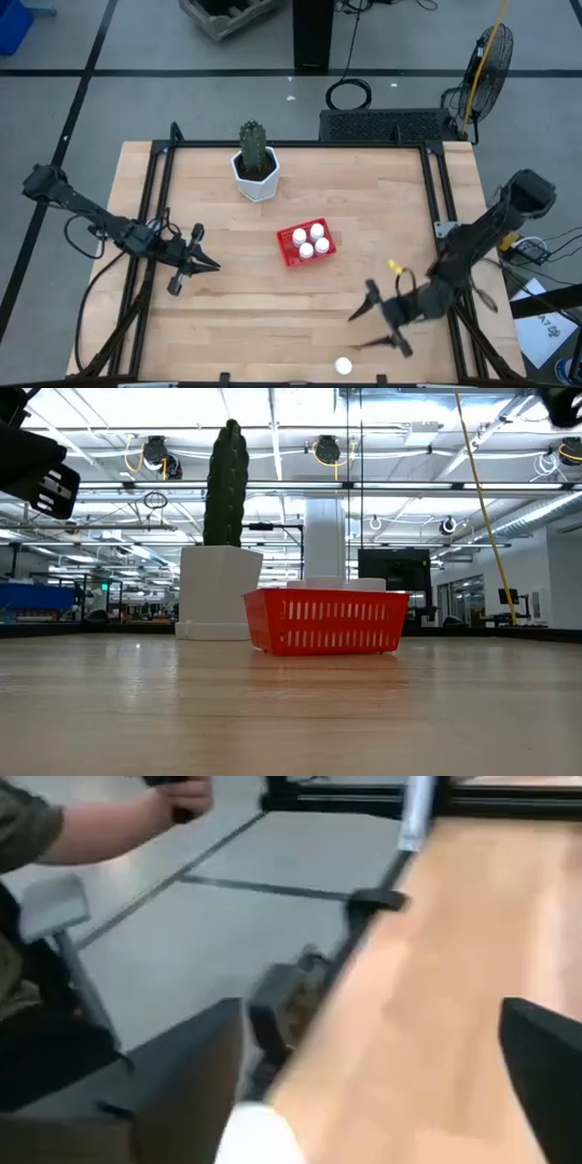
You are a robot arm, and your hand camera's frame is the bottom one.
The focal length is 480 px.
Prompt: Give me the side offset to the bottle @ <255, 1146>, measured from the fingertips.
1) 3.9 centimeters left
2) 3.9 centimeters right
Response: 1

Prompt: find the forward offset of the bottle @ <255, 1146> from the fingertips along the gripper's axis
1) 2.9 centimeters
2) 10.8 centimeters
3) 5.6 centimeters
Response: 3

